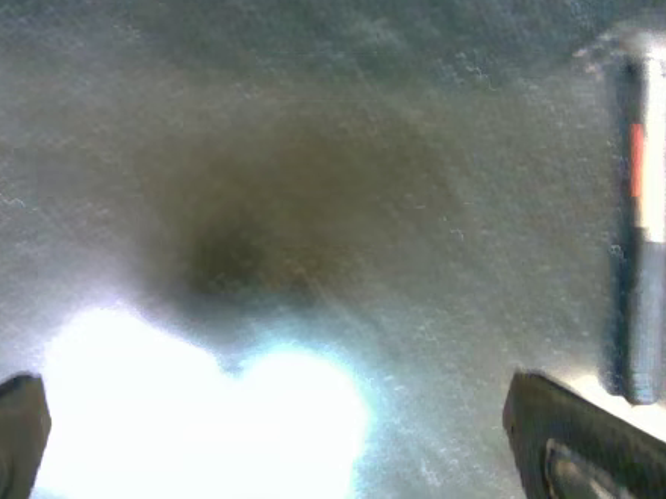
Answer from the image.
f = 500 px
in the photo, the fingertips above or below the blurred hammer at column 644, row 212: below
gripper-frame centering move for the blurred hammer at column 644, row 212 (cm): right 17.7 / down 3.2
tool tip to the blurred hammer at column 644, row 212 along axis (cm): 14.7
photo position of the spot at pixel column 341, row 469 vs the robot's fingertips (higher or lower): lower
